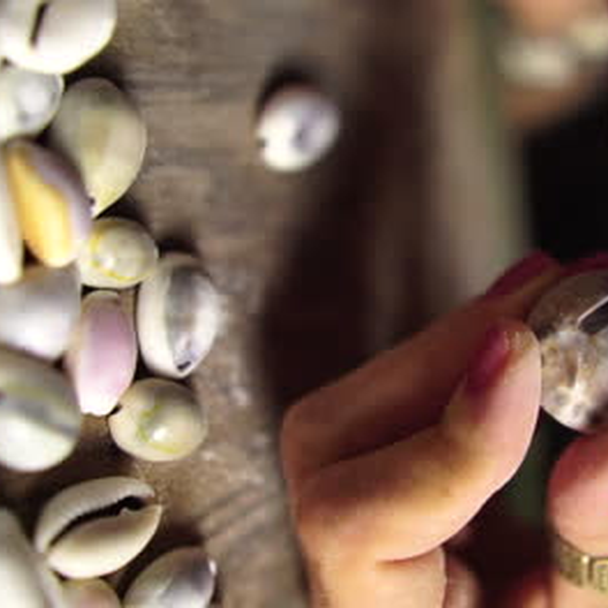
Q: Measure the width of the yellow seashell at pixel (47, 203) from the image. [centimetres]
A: roughly 1.1 centimeters
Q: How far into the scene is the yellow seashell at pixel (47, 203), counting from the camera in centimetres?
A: roughly 22.9 centimeters
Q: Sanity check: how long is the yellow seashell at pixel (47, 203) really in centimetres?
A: roughly 1.9 centimeters
